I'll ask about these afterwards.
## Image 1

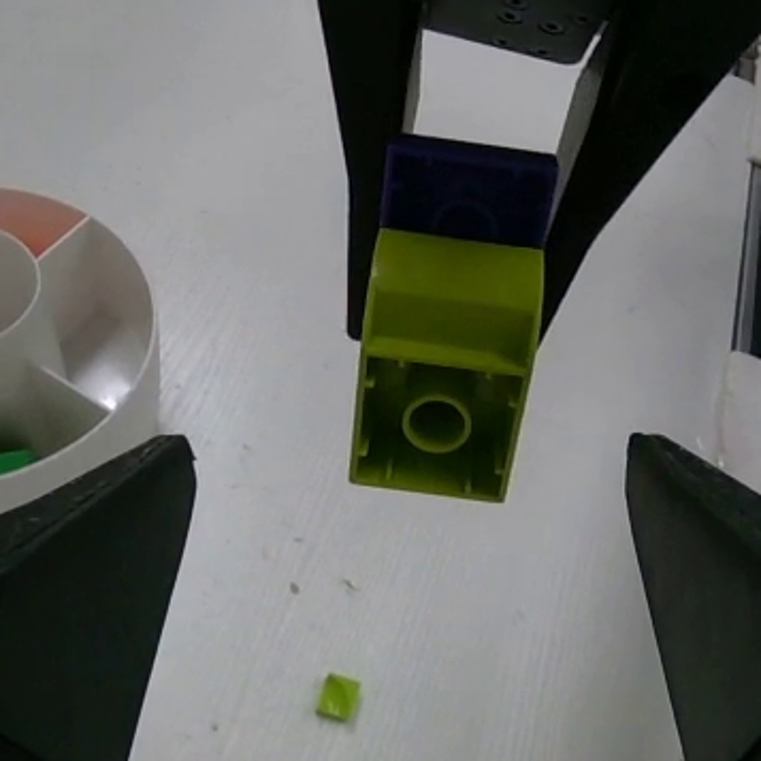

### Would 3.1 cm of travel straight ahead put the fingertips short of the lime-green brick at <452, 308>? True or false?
False

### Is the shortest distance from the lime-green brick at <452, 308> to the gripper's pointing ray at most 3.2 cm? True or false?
True

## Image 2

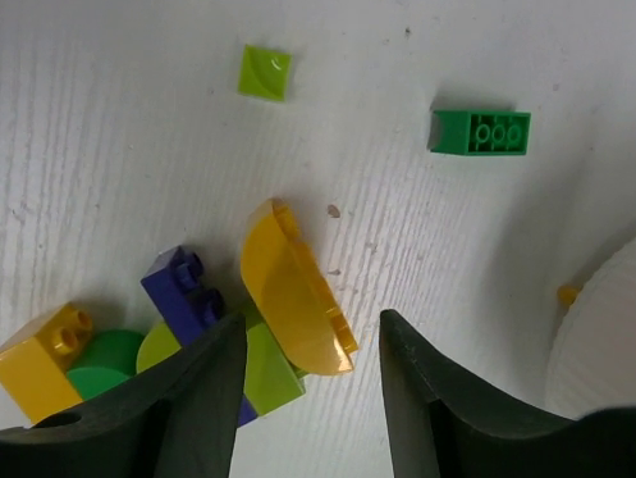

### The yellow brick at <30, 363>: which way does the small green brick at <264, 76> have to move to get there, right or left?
left

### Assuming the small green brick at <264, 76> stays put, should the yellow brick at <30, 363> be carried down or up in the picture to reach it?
up

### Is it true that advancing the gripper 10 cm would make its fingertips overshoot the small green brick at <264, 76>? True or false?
True

